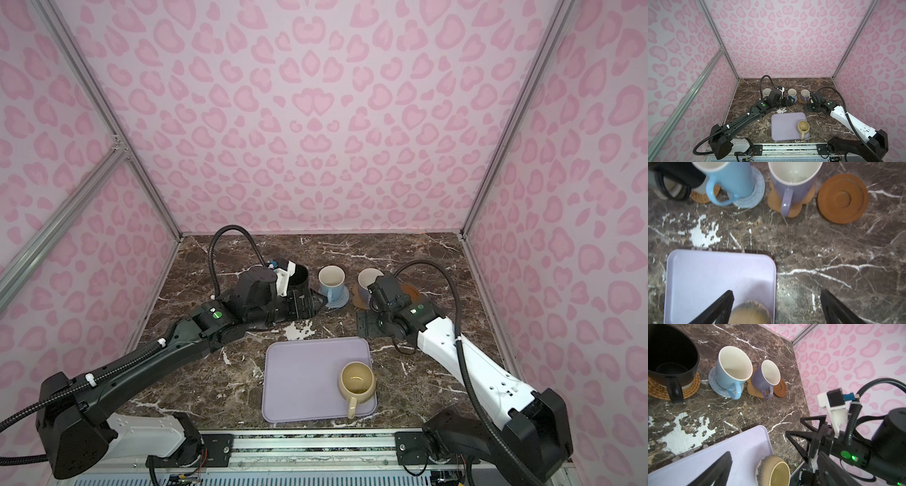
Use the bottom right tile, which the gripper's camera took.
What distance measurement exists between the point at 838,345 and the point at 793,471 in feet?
2.252

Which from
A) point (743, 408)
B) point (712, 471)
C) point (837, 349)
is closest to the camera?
point (712, 471)

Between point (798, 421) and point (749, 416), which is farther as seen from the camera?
point (798, 421)

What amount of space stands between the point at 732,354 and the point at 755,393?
0.153 m

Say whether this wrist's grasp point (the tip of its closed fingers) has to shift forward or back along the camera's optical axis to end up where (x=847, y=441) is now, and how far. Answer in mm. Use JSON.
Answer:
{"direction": "forward", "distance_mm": 71}

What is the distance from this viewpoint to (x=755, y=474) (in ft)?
0.920

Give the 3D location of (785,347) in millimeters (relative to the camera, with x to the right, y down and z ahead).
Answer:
(81, -356, 596)

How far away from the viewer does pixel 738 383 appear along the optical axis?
0.225 metres

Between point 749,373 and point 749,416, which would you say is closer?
point 749,373

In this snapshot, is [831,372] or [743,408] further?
[831,372]

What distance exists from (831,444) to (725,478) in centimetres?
17.7

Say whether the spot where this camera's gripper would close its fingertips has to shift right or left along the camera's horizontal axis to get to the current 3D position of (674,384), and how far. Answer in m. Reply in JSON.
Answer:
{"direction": "left", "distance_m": 0.169}

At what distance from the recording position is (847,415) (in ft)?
0.593

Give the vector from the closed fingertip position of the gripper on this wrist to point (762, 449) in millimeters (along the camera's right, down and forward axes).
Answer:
(-39, 105, 245)

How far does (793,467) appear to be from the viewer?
1.394ft

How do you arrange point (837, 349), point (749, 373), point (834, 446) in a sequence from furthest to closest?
point (837, 349), point (749, 373), point (834, 446)

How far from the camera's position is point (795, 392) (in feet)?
1.846

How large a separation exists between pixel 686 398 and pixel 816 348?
731mm

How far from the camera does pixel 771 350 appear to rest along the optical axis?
49.3 cm

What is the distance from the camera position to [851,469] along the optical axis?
556 millimetres

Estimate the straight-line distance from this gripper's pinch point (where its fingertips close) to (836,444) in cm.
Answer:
16.1

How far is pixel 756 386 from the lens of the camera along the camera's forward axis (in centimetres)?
34.6

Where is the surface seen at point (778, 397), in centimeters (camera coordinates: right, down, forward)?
(2.1, -3.4, 45.1)

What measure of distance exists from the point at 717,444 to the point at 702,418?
76mm

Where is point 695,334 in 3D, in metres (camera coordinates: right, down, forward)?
(-0.238, -0.201, 0.275)

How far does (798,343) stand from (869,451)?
748mm

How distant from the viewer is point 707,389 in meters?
0.267
